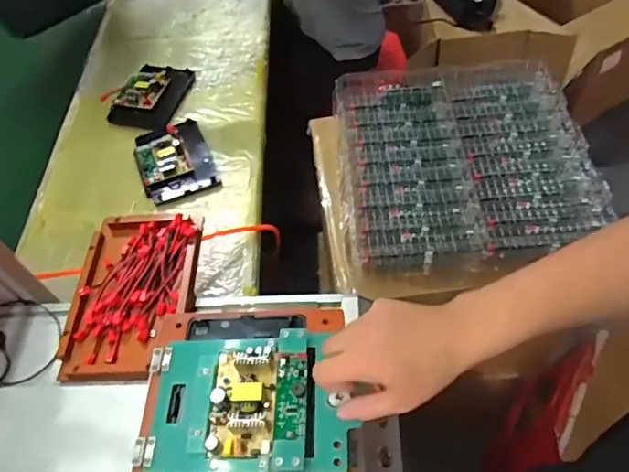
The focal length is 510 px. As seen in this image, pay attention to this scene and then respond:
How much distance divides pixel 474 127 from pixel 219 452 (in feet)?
2.097

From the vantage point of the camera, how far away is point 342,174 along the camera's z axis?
0.822 metres

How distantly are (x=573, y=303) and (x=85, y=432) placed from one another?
0.492 meters

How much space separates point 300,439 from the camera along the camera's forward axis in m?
0.462

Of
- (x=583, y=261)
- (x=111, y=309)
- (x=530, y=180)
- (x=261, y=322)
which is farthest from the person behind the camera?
(x=530, y=180)

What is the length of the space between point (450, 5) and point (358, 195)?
1.033 m

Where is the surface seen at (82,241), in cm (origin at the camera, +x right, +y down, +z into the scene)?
(-39.3, 0.9, 87.1)

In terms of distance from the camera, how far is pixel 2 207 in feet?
3.429

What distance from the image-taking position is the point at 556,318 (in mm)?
421

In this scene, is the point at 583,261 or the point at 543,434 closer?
the point at 583,261

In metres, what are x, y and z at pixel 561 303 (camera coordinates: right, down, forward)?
(0.202, 0.055, 0.419)

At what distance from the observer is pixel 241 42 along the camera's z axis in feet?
3.889

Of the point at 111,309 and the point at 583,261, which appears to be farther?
the point at 111,309

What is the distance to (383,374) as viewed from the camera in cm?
43.8

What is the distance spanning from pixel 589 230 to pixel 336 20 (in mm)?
828

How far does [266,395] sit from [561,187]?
1.775ft

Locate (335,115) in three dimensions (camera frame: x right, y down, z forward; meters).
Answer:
(0.038, -0.210, 0.897)

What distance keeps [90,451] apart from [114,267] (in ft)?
0.741

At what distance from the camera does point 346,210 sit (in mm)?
769

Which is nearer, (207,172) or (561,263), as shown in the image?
(561,263)

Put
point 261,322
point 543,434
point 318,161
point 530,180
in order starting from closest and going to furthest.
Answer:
point 261,322 → point 530,180 → point 318,161 → point 543,434

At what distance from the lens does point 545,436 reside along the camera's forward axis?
1014mm

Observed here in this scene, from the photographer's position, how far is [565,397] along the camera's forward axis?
40.12 inches
